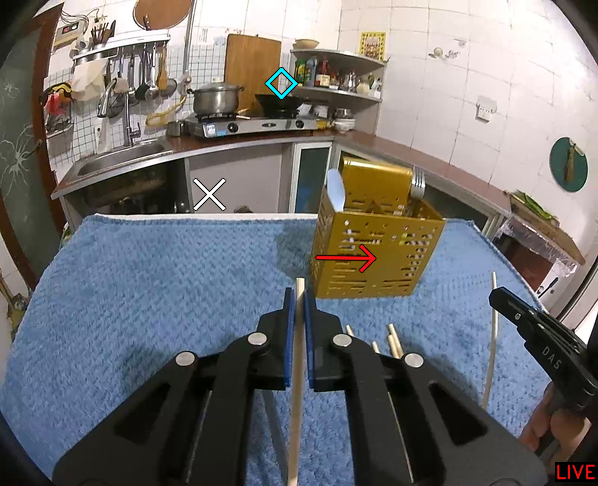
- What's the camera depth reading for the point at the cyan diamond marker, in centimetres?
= 149.5
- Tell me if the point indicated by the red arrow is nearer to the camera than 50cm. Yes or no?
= Yes
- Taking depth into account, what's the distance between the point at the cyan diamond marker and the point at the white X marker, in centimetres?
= 112.0
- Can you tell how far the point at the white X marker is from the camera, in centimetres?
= 105.0
